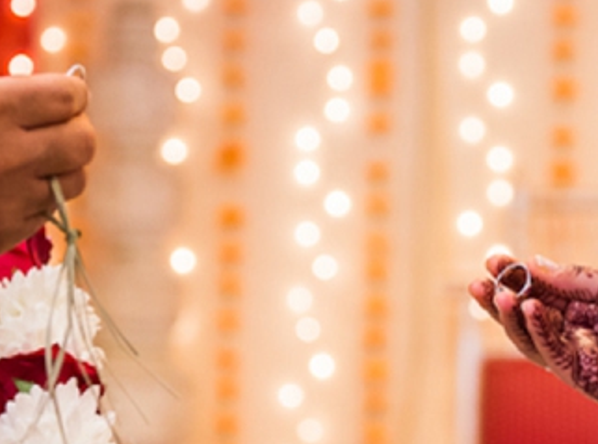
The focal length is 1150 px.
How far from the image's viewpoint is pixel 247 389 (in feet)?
13.6

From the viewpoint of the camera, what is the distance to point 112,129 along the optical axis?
355 centimetres

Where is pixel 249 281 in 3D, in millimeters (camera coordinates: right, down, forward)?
(-179, 217, 4196)

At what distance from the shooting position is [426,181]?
4.17 metres

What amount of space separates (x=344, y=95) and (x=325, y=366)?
0.99m

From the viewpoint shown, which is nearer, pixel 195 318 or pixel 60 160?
pixel 60 160

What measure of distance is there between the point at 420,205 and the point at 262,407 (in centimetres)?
93

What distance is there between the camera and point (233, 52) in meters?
4.25

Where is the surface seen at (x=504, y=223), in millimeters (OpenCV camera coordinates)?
(731, 7, 4079)

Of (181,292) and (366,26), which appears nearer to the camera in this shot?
(181,292)

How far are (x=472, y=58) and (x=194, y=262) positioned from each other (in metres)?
1.24

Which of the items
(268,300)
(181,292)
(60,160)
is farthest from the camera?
(268,300)

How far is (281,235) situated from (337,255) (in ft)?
0.71

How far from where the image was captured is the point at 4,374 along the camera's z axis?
2.81ft

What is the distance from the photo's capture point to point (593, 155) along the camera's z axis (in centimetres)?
408

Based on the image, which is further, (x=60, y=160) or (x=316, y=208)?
(x=316, y=208)

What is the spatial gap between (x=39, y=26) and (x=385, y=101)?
1.26 m

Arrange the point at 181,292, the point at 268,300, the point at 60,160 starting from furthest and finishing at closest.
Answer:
1. the point at 268,300
2. the point at 181,292
3. the point at 60,160

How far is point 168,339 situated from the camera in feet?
11.4

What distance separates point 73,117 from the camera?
0.65 m

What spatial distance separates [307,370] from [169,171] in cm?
97

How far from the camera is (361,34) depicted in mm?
4231

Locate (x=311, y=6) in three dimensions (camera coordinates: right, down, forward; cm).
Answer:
(4, -79, 424)
